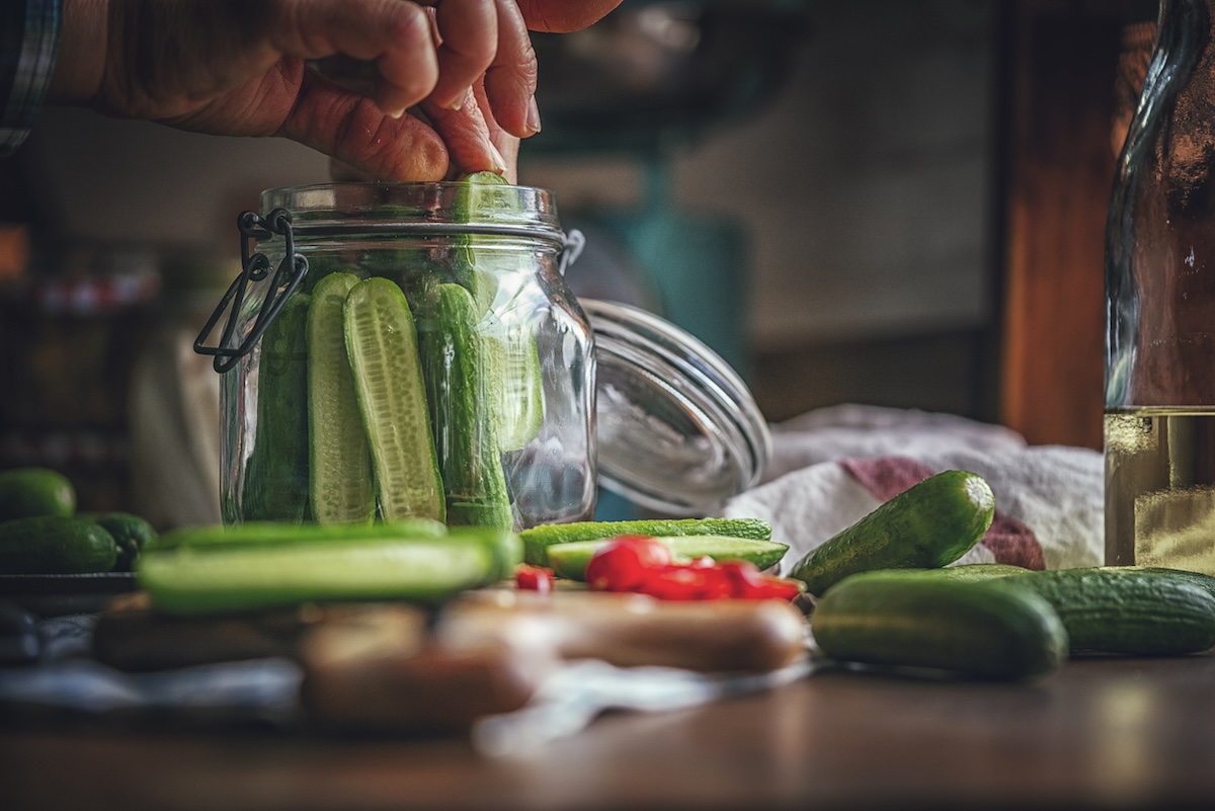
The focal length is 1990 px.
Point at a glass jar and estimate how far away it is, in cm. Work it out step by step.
Position in the image: (454, 372)
Edges: (215, 318), (764, 434)
Apparent span = √((764 - 215)² + (434 - 318)²) = 561 px
True span ≈ 16.8 cm
Depth = focal length · true span / apparent span = 1990 · 16.8 / 561 = 59.6 cm
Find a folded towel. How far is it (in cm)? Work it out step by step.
Position in the image: (911, 453)
Edges: (770, 468), (1101, 500)
Apparent span = √((1101 - 770)² + (500 - 468)²) = 333 px
True span ≈ 12.0 cm
Depth = focal length · true span / apparent span = 1990 · 12.0 / 333 = 71.7 cm
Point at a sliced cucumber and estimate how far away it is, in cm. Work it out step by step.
Position in the image: (500, 309)
Edges: (476, 172), (522, 447)
Apparent span = √((522 - 476)² + (447 - 172)²) = 279 px
True span ≈ 8.3 cm
Depth = focal length · true span / apparent span = 1990 · 8.3 / 279 = 59.2 cm
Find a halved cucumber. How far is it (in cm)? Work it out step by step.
Position in the image: (334, 414)
Edges: (327, 275), (344, 521)
Apparent span = √((344 - 327)² + (521 - 275)²) = 247 px
True span ≈ 7.1 cm
Depth = focal length · true span / apparent span = 1990 · 7.1 / 247 = 57.2 cm
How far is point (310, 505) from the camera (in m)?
0.575
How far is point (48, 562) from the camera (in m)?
0.598
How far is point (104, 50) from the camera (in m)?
0.595
